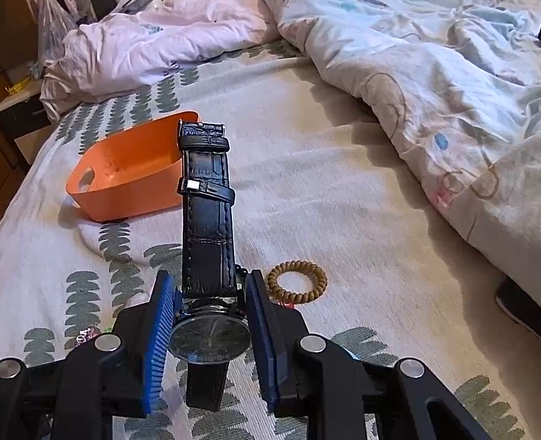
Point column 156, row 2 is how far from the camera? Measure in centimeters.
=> 86.8 centimeters
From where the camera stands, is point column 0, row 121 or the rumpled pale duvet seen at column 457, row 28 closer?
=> The rumpled pale duvet seen at column 457, row 28
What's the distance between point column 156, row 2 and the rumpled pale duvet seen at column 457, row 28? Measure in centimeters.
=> 88.7 centimeters
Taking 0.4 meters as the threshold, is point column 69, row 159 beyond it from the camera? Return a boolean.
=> True
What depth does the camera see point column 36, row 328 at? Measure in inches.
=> 12.3 inches
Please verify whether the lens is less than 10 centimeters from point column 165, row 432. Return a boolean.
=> False
